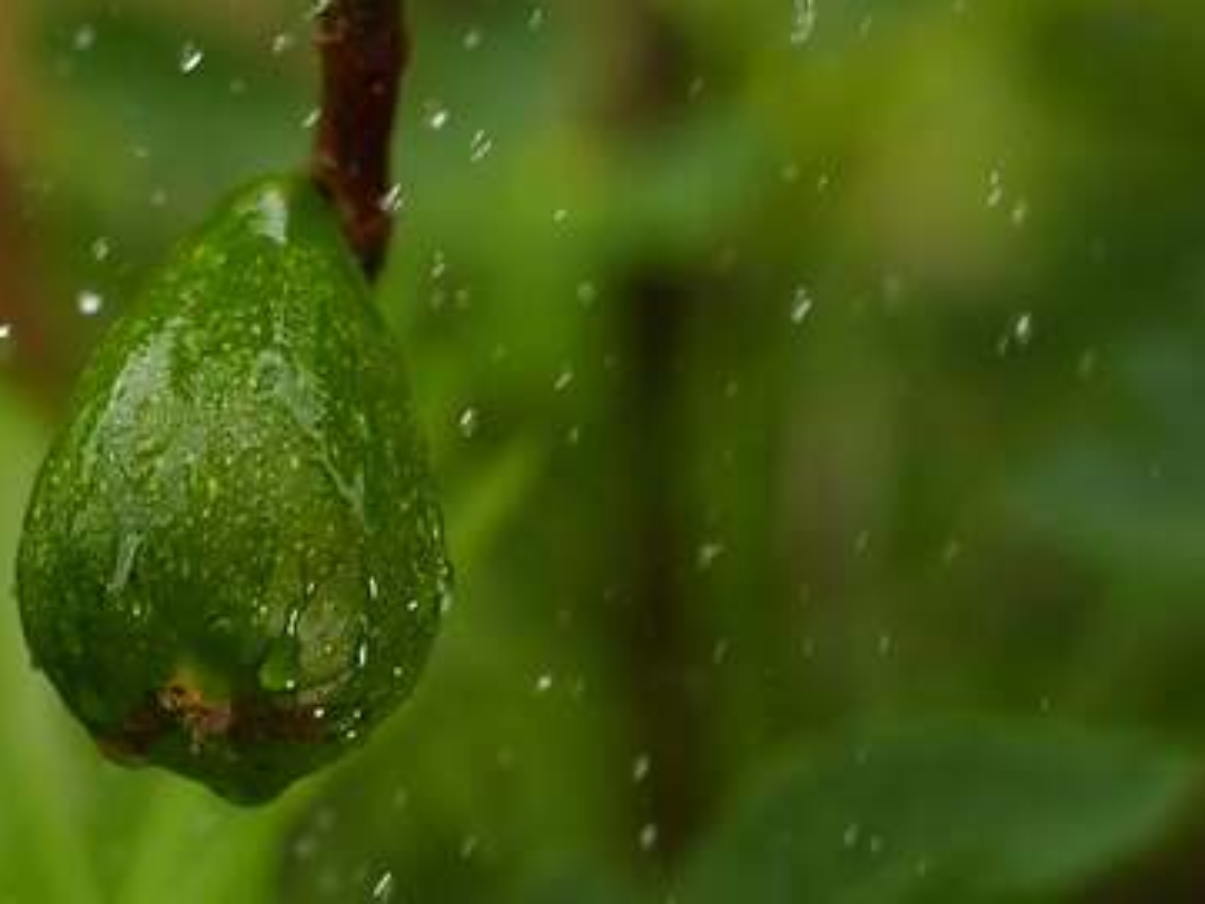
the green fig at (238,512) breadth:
4 cm
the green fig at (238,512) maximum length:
6 cm
